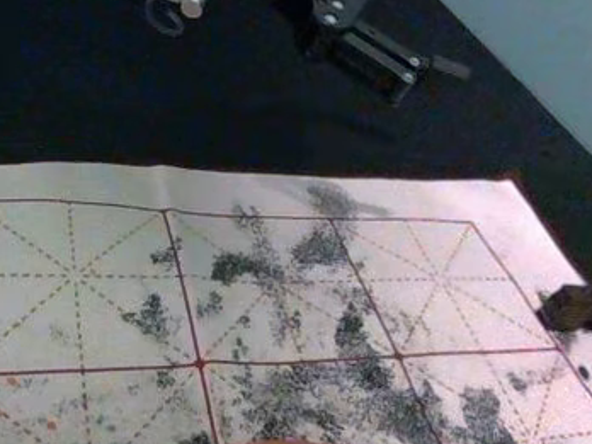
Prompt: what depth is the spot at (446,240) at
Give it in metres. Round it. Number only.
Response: 0.41

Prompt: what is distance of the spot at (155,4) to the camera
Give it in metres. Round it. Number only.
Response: 0.31

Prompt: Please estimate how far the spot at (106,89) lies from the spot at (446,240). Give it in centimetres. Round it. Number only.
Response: 23

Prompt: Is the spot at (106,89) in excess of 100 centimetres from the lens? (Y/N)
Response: N

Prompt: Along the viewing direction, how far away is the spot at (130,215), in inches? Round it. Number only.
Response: 13

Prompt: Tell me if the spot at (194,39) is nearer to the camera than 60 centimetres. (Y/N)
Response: Y

